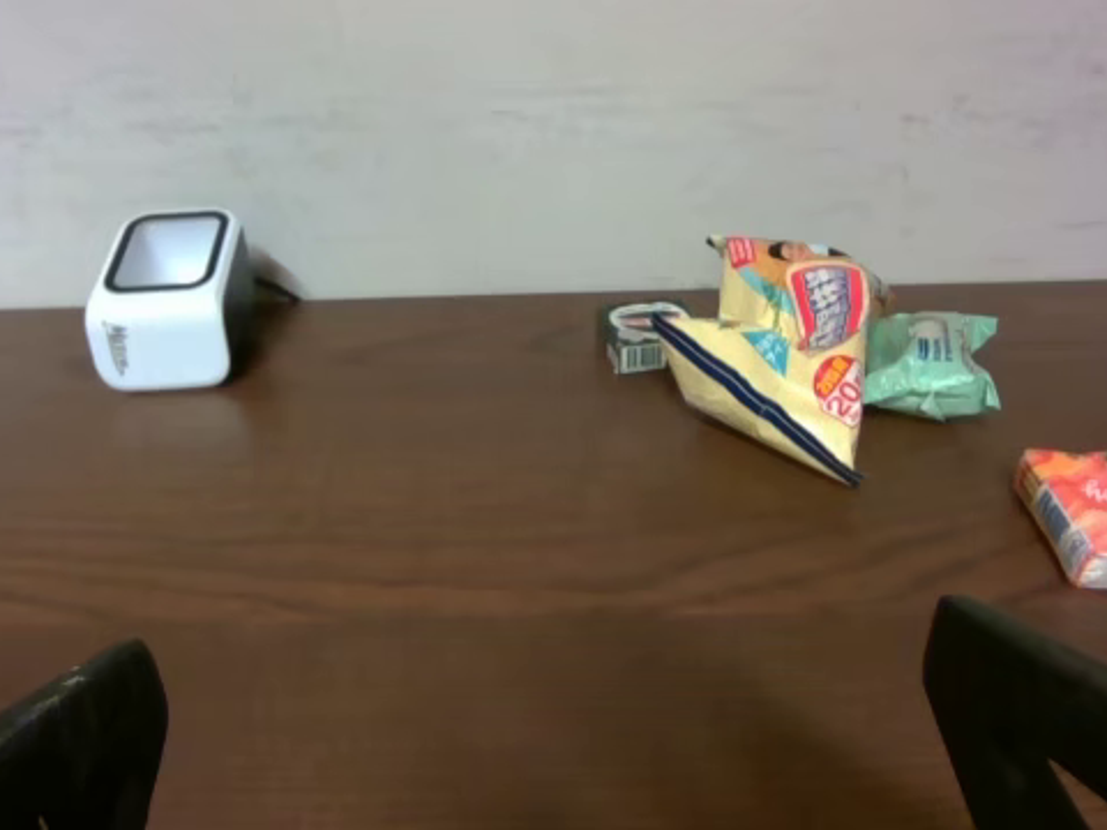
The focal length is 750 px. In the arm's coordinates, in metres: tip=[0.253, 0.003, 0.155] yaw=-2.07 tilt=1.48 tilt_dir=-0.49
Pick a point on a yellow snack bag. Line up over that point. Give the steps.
Yellow snack bag: at (766, 360)
Going straight down, the gripper lands: below the picture
Error right in the picture ≈ 0.126 m
Error up in the picture ≈ 0.296 m
Picture right, in the arm's axes = (cos(yaw), sin(yaw)) = (cos(-2.07), sin(-2.07)) = (-0.479, -0.878)
Picture up, in the arm's axes = (-sin(yaw), cos(yaw)) = (0.878, -0.479)
Move = error right × picture right + error up × picture up = 0.126 × (-0.479, -0.878) + 0.296 × (0.878, -0.479) = (0.200, -0.252) m
Target = tip + move = (0.253, 0.003) + (0.200, -0.252) = (0.453, -0.249) m
Distance to move = √(0.200² + (-0.252)²) = 0.322 m
Lined up already (within 0.02 m)? 0.322 ≥ 0.02, so no
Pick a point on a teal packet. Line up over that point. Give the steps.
Teal packet: at (930, 381)
Going straight down, the gripper lands: below the picture
Error right in the picture ≈ 0.226 m
Error up in the picture ≈ 0.311 m
Picture right, in the arm's axes = (cos(yaw), sin(yaw)) = (cos(-2.07), sin(-2.07)) = (-0.479, -0.878)
Picture up, in the arm's axes = (-sin(yaw), cos(yaw)) = (0.878, -0.479)
Move = error right × picture right + error up × picture up = 0.226 × (-0.479, -0.878) + 0.311 × (0.878, -0.479) = (0.165, -0.347) m
Target = tip + move = (0.253, 0.003) + (0.165, -0.347) = (0.418, -0.344) m
Distance to move = √(0.165² + (-0.347)²) = 0.384 m
Lined up already (within 0.02 m)? 0.384 ≥ 0.02, so no
